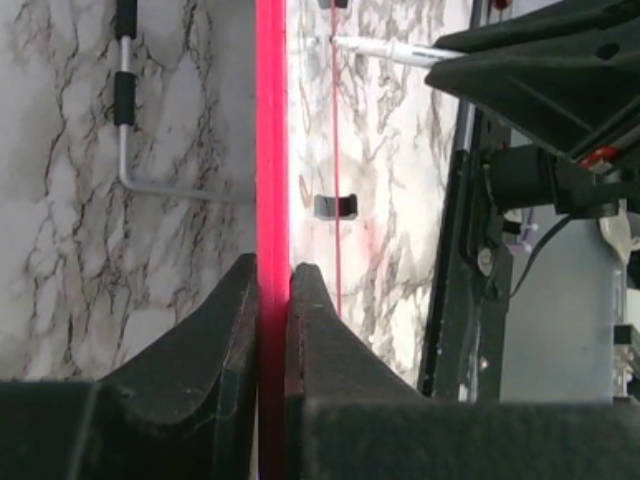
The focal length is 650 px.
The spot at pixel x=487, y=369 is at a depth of 62.2 centimeters.
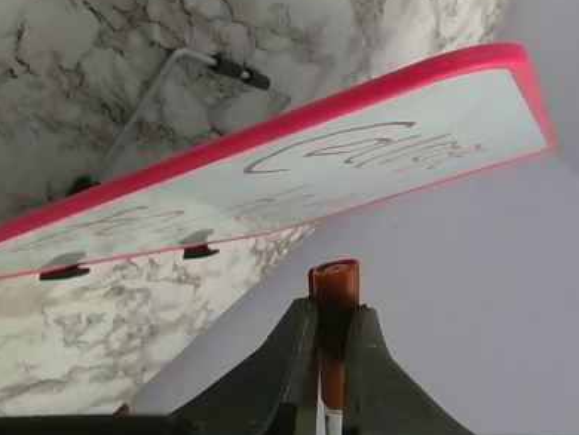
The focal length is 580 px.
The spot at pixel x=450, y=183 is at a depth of 87.3 centimeters.
